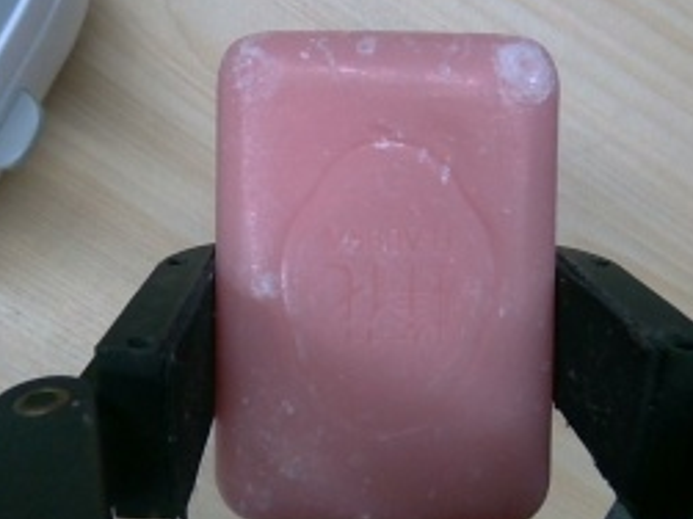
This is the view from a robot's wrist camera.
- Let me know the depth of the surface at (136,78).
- 18.3 cm.
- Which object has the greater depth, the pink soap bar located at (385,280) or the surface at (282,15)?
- The surface at (282,15).
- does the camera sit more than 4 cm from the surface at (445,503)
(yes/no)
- Yes.
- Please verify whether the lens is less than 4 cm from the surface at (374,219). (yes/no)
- No.
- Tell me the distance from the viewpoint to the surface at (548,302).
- 9.2 cm.
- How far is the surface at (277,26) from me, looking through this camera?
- 18.6 cm.
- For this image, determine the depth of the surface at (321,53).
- 8.6 cm.
